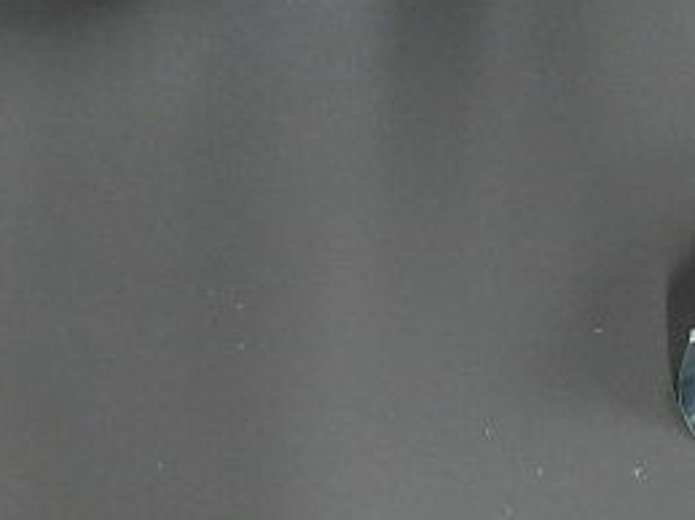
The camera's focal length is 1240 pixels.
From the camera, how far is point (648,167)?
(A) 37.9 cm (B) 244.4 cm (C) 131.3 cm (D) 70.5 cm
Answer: (A) 37.9 cm
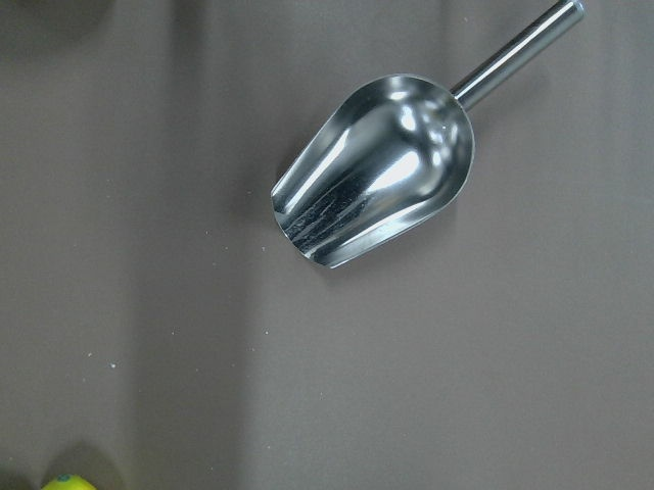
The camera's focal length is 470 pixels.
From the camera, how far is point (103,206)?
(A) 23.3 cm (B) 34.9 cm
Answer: (B) 34.9 cm
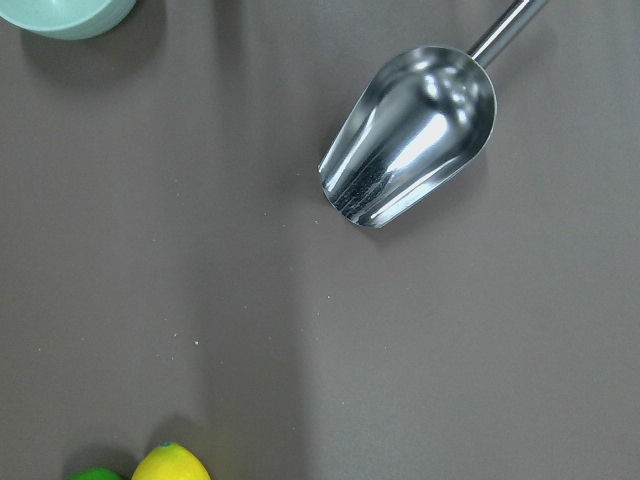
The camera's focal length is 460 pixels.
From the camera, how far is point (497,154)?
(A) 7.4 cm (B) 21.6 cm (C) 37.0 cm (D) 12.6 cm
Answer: (C) 37.0 cm
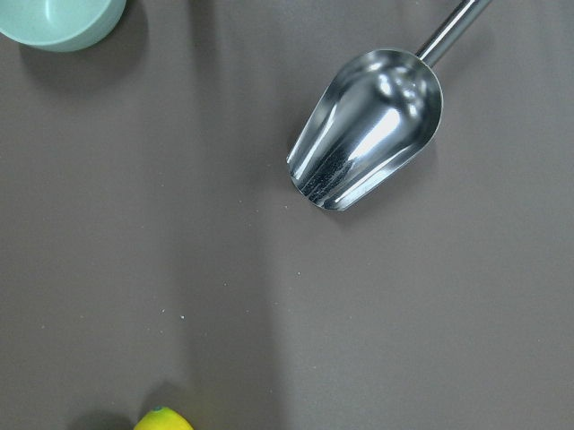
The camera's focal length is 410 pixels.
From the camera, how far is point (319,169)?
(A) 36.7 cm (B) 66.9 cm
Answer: (A) 36.7 cm
